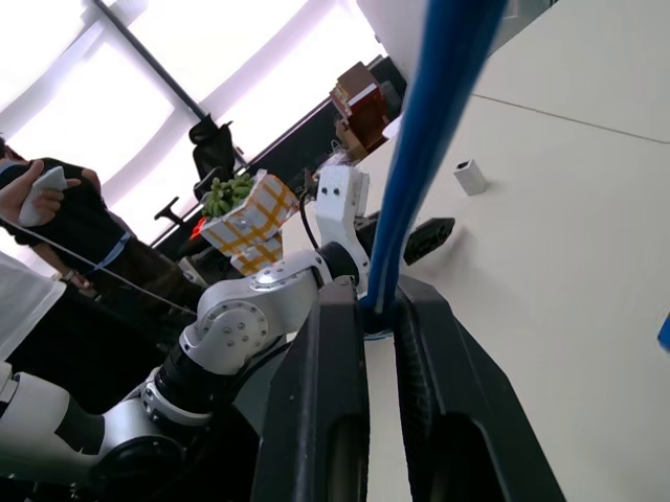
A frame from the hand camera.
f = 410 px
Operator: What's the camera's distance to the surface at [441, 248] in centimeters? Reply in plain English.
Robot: Depth: 40.5 centimetres.
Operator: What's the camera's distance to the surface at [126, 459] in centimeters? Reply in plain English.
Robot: Depth: 31.9 centimetres.
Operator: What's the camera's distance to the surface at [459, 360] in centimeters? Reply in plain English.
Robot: Depth: 6.5 centimetres.
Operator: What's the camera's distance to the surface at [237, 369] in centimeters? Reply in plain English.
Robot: Depth: 33.7 centimetres.
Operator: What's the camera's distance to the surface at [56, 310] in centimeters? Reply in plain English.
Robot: Depth: 83.5 centimetres.
